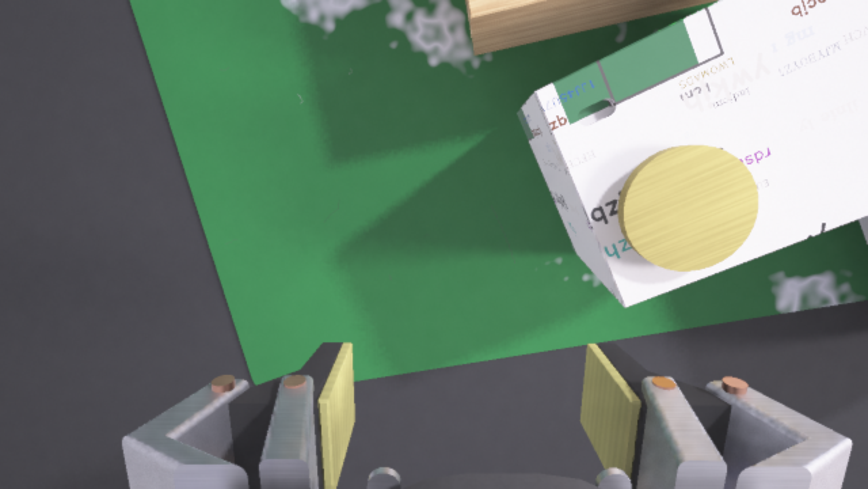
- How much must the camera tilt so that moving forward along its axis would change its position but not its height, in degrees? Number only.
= 77
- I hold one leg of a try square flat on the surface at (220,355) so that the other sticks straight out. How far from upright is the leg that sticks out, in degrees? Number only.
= 0
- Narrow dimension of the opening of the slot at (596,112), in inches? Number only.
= 0.2
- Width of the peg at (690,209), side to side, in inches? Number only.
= 1.5
